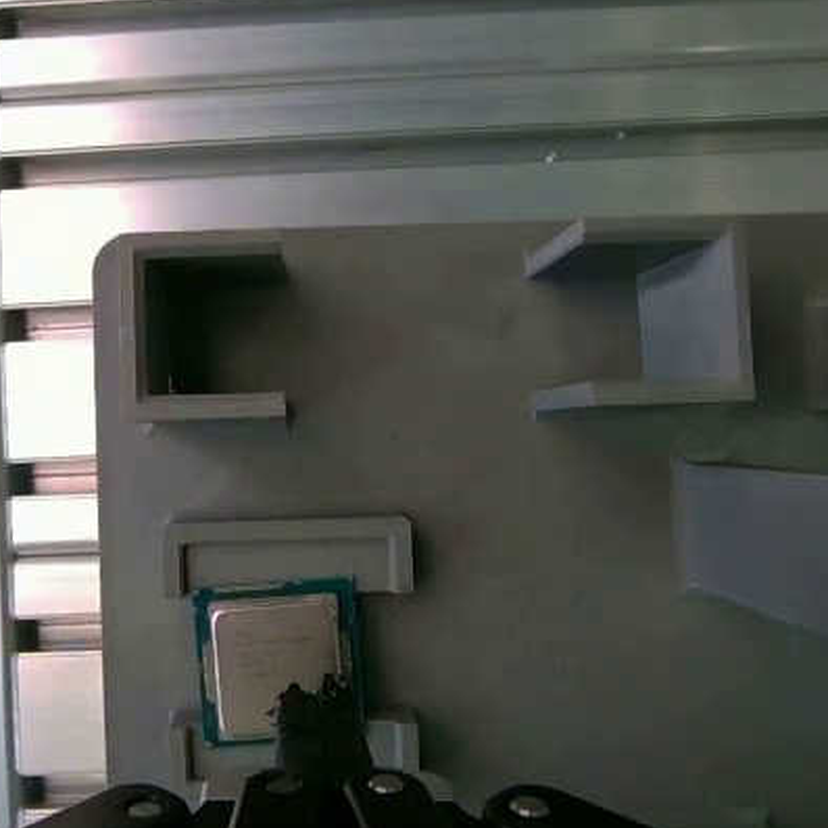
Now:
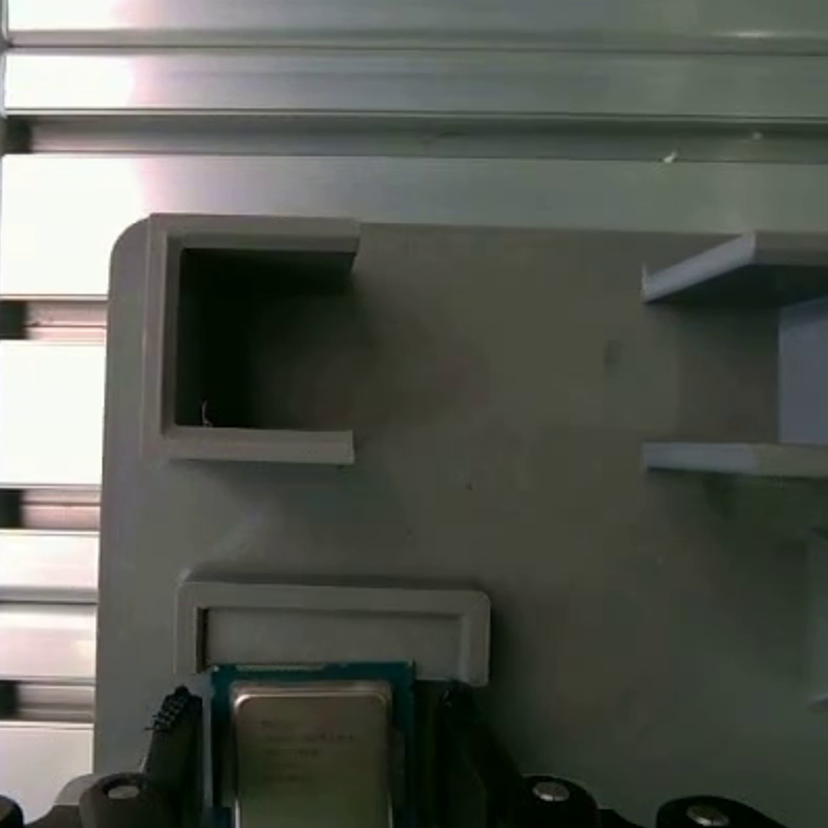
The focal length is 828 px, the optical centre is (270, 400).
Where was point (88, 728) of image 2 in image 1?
[97, 654]
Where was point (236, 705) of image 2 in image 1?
[214, 620]
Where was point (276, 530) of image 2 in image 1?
[240, 481]
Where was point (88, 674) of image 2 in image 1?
[95, 609]
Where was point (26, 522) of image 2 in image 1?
[37, 490]
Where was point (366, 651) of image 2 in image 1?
[315, 571]
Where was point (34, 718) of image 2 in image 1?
[53, 650]
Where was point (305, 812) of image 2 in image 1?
[273, 700]
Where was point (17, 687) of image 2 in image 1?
[38, 626]
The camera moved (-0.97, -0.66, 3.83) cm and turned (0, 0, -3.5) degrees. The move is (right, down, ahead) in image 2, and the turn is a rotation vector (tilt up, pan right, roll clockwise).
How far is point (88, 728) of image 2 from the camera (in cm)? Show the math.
Same point in image 1: (97, 654)
Lens distortion: small
Corrected for the turn = (97, 654) rotated by (0, 0, 3.5) degrees = (82, 643)
Shift in y = 643 - 728 = -85 px
Pixels from centre = 643 - 400 = 243 px
Depth = (focal length × move down - pixels from centre × move ahead) / shift = (828 × (-0.66) - 243 × 3.83) / (-85) = (-546.48 - 930.69) / (-85) = -1477.17 / (-85) = 17.4 cm
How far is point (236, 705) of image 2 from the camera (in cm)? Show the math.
Same point in image 1: (214, 620)
Lens distortion: small
Corrected for the turn = (214, 620) rotated by (0, 0, 3.5) degrees = (201, 616)
Shift in y = 616 - 705 = -89 px
Pixels from centre = 616 - 400 = 216 px
Depth = (focal length × move down - pixels from centre × move ahead) / shift = (828 × (-0.66) - 216 × 3.83) / (-89) = (-546.48 - 827.28) / (-89) = -1373.76 / (-89) = 15.4 cm
